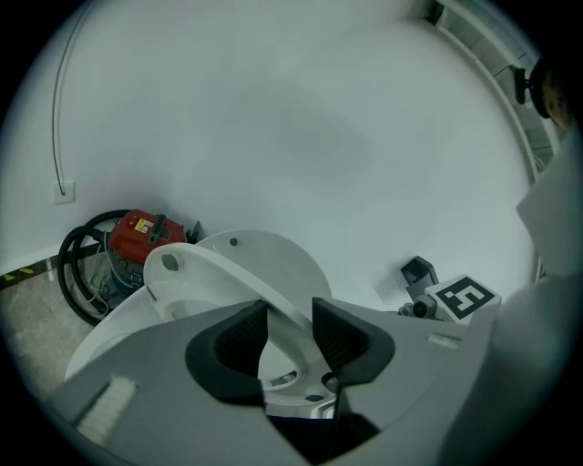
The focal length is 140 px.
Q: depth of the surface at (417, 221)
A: about 44.6 centimeters
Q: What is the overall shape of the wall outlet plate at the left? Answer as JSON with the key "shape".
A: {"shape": "square"}
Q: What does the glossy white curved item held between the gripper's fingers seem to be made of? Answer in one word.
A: Plastic
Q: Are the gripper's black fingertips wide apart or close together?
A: Close together
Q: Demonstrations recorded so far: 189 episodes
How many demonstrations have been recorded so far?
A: 189 episodes
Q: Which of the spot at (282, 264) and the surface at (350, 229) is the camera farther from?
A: the surface at (350, 229)
